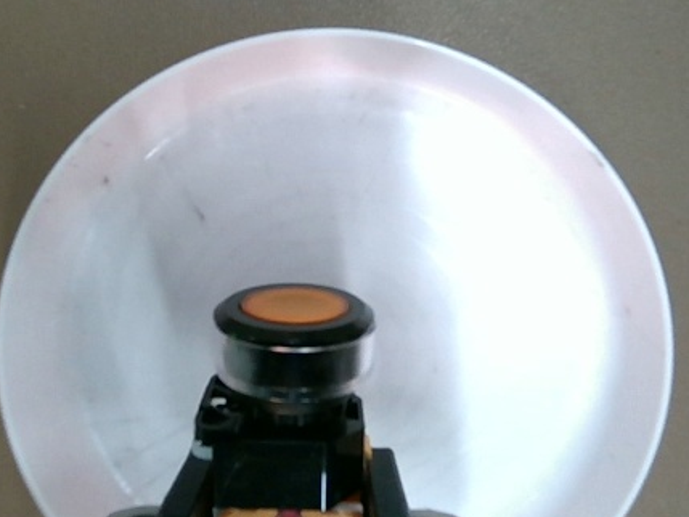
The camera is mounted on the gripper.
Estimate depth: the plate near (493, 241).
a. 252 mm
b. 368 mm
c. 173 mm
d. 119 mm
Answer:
c
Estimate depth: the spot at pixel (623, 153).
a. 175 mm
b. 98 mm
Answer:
a
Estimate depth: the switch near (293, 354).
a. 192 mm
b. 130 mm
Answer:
b
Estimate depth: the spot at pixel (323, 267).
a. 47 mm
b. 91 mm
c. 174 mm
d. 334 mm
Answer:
c
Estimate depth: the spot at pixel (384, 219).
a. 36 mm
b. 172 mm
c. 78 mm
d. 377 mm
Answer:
b
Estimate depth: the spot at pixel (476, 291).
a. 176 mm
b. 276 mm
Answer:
a
